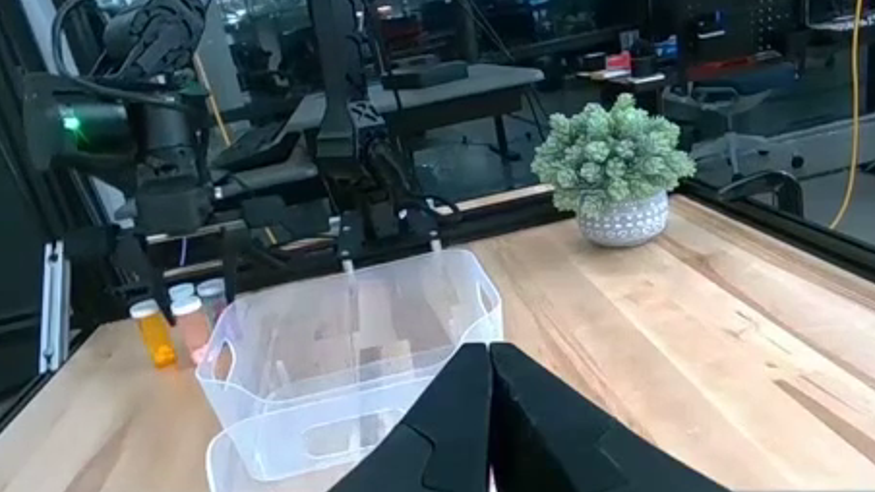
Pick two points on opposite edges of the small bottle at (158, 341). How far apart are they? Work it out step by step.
Real size: about 6.2 cm
Endpoints: (141, 303), (170, 365)
Apparent size = sqrt((170 - 141)^2 + (365 - 303)^2) = 68 px
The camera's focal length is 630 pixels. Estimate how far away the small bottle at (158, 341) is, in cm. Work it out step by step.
Distance = focal length * real size / apparent size = 630 * 6.2 / 68 = 57.4 cm
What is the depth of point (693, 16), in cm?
215.7
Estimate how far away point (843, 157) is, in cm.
331.9
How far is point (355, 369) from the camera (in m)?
0.50
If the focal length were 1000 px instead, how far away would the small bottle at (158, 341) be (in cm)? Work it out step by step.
Distance = focal length * real size / apparent size = 1000 * 6.2 / 68 = 91.2 cm
